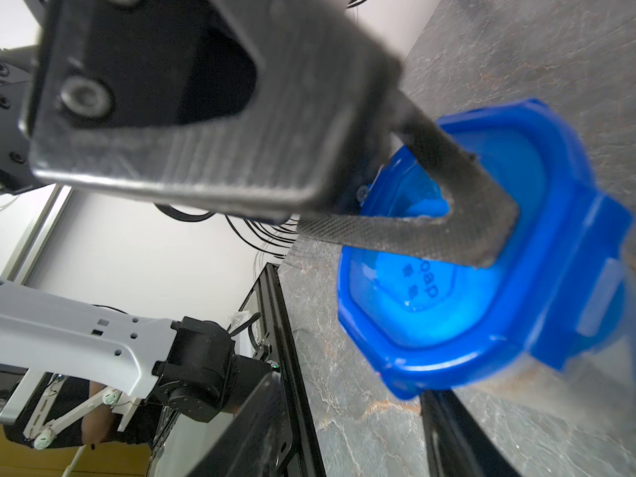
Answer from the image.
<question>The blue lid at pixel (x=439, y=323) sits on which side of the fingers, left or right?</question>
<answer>right</answer>
